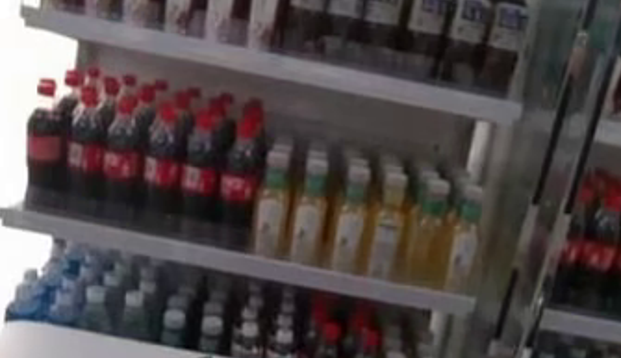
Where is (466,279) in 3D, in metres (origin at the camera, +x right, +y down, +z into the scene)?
(0.287, 0.186, 1.122)

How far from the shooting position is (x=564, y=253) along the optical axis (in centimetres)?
112.2

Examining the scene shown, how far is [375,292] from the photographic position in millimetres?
1103

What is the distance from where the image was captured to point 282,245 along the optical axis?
1.13 meters

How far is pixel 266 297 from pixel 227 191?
312mm

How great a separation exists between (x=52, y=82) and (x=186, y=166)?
0.958ft

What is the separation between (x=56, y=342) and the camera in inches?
22.22

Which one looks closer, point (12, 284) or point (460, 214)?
point (460, 214)

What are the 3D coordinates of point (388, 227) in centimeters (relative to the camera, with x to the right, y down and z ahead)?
(14.1, 8.9, 111.6)

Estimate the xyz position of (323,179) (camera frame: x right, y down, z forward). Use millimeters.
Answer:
(23, 2, 1106)

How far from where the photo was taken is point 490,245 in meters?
1.12

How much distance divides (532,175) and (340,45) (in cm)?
40.1

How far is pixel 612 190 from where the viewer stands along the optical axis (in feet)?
3.88

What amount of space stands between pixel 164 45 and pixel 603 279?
2.980ft

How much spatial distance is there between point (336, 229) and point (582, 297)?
1.608ft

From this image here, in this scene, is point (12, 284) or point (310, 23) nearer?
point (310, 23)

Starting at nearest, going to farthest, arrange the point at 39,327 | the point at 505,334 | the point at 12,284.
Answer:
the point at 39,327
the point at 505,334
the point at 12,284

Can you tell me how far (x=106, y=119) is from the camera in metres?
1.10

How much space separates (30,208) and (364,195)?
61.5 cm

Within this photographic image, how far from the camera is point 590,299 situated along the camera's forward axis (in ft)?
3.77

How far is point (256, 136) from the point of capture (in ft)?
3.71

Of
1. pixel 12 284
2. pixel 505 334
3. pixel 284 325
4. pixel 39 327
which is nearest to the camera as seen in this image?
pixel 39 327
